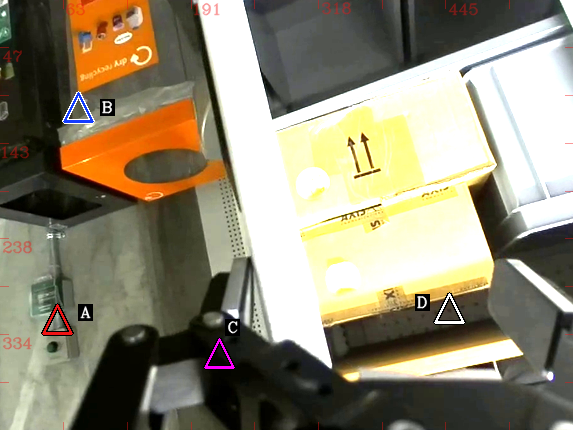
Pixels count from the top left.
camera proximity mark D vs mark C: mark C
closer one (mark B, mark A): mark B
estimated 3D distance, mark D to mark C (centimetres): 91.2
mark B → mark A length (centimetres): 59.2
